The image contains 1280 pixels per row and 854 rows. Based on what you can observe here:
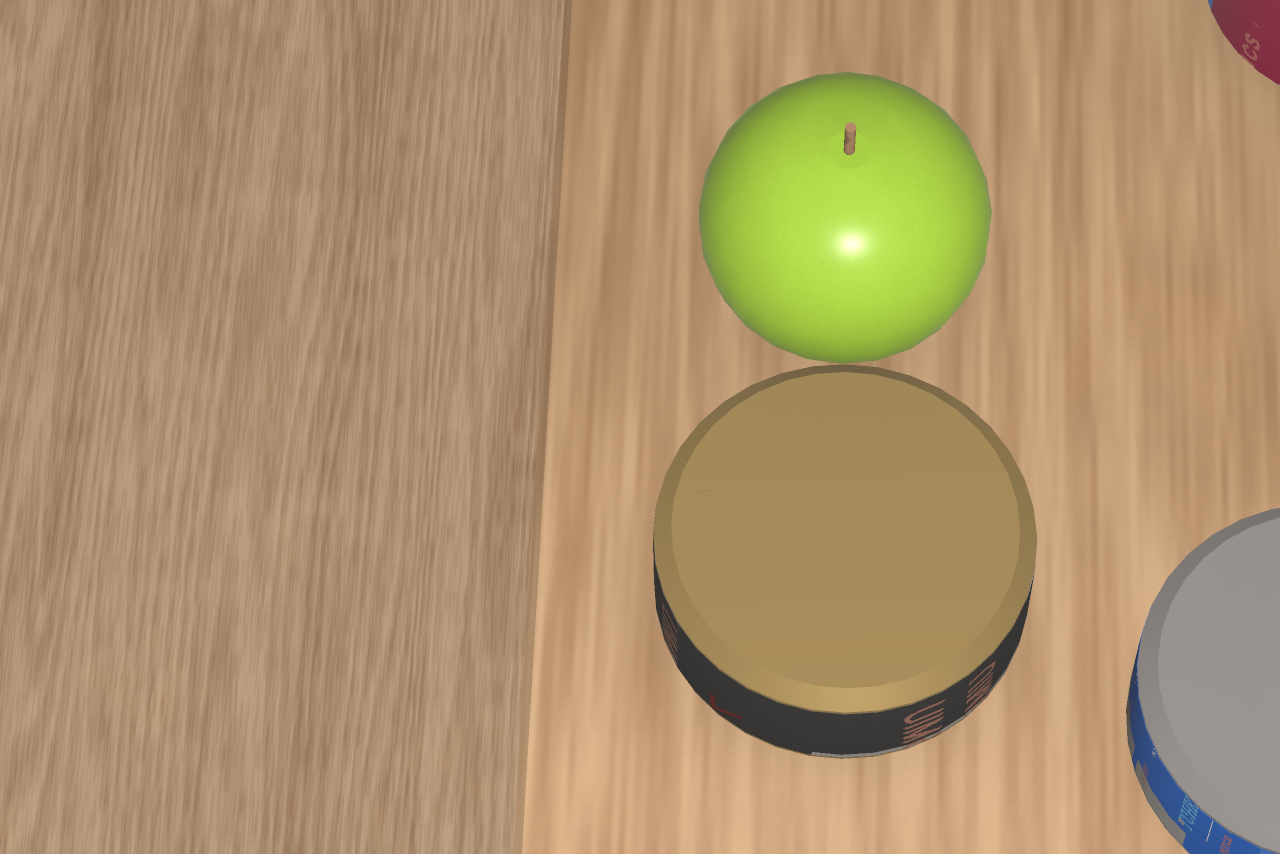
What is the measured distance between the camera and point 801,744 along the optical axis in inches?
36.03

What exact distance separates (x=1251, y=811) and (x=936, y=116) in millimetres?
174

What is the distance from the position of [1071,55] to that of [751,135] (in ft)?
0.361

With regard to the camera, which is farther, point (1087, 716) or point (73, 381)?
point (73, 381)

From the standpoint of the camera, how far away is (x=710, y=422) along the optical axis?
924mm

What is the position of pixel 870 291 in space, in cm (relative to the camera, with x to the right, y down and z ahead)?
(5.2, -3.0, 92.2)

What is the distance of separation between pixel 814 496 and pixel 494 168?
38.81 inches

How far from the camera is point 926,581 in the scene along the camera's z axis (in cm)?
90.5

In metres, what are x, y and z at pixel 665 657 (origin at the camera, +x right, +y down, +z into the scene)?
(0.006, 0.052, 0.935)

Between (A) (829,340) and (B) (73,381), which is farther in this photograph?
(B) (73,381)

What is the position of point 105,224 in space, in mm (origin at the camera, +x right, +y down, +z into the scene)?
(-243, -92, 1875)

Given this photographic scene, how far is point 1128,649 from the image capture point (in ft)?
3.067

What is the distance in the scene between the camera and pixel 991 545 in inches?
35.76

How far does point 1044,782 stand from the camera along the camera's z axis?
3.021 ft

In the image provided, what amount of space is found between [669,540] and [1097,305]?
0.131m

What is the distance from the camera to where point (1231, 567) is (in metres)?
0.905

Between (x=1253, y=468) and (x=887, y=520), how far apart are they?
3.86 inches

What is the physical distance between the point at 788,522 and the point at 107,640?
35.96 inches

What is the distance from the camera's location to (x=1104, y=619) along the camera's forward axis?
0.938m

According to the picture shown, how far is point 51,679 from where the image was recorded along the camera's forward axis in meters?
1.775

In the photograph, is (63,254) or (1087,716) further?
(63,254)
